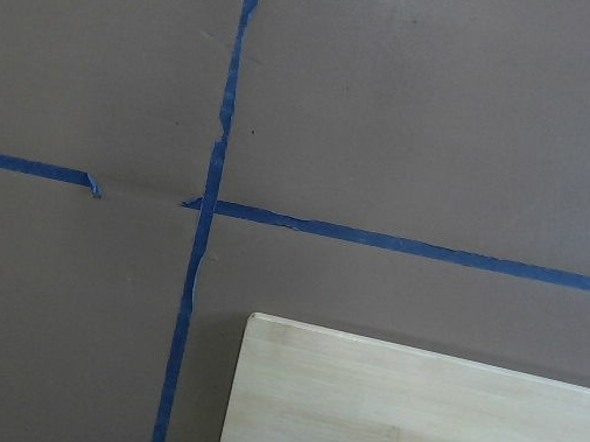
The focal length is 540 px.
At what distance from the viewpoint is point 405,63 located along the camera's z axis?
0.39 meters

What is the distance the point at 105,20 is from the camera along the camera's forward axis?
0.39 meters

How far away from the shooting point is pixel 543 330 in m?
0.39

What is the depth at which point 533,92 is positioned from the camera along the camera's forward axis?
384mm

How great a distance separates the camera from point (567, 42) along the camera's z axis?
384 mm

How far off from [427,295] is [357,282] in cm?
5.1

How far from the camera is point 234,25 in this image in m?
0.39

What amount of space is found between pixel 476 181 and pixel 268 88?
163 millimetres

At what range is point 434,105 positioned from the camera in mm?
386

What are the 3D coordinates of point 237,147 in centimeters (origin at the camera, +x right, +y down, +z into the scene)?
(-4.2, -5.3, 38.9)

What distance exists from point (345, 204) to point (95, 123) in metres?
0.19

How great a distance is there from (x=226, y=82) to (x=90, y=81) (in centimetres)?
9.9

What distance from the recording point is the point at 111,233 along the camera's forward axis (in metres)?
0.39

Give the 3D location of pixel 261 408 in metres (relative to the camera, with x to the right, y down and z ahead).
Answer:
(-0.023, 0.130, 0.373)

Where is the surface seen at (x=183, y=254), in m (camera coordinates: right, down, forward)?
(-0.081, 0.025, 0.390)

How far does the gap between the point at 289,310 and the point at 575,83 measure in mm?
260

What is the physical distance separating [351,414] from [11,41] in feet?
1.19

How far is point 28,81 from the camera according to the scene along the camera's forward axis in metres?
0.39
